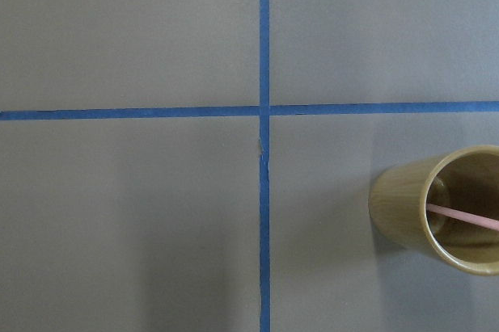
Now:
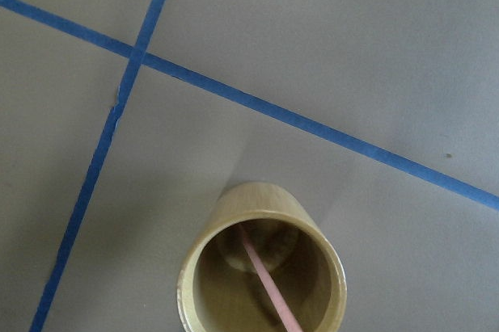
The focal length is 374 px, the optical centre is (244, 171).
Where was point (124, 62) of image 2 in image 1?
[256, 119]
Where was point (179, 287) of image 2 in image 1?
[423, 231]
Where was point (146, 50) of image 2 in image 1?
[269, 104]
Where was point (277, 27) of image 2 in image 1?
[359, 48]
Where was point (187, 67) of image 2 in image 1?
[304, 103]
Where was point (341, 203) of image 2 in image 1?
hidden
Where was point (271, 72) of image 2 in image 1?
[368, 81]
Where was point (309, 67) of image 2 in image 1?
[395, 65]
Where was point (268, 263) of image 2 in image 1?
[435, 225]
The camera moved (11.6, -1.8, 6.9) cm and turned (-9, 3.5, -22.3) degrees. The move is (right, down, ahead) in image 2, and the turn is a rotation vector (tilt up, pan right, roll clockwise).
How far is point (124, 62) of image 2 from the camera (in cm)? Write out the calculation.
Match in image 1: (256, 119)
Lens distortion: small
With the camera's turn undone = (256, 119) rotated by (9, -3.5, 22.3) degrees = (265, 63)
Shift in x = 265 − 124 = 141 px
Pixels from centre = 265 − 244 = 21 px
Depth = (focal length × move right − pixels from centre × move ahead) / shift = (374 × 11.6 − 21 × 6.9) / 141 = (4338.4 − 144.9) / 141 = 4193.5 / 141 = 29.7 cm
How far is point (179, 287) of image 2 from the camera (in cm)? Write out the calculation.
Match in image 1: (423, 231)
Lens distortion: small
With the camera's turn undone = (423, 231) rotated by (9, -3.5, 22.3) degrees = (369, 228)
Shift in x = 369 − 179 = 190 px
Pixels from centre = 369 − 244 = 125 px
Depth = (focal length × move right − pixels from centre × move ahead) / shift = (374 × 11.6 − 125 × 6.9) / 190 = (4338.4 − 862.5) / 190 = 3475.9 / 190 = 18.3 cm
